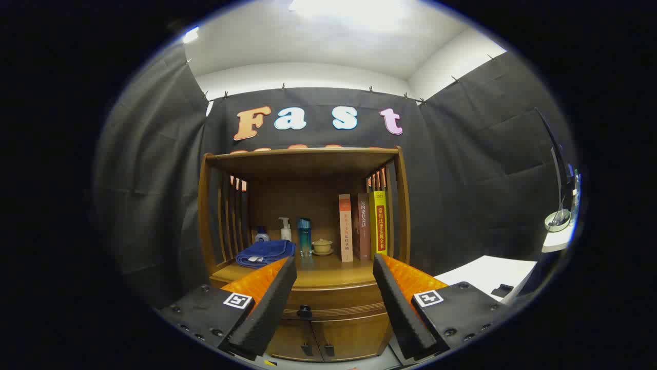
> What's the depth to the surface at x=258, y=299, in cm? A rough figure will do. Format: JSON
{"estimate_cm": 7}
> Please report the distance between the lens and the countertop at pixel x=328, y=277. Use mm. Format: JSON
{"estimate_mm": 436}
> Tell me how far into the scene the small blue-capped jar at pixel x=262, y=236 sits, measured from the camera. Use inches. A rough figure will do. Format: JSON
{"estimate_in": 27}
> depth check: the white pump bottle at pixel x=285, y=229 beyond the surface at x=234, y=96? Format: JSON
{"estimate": false}
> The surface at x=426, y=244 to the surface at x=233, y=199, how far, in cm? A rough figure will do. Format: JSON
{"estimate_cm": 135}
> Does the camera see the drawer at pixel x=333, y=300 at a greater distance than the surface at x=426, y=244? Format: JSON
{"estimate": false}
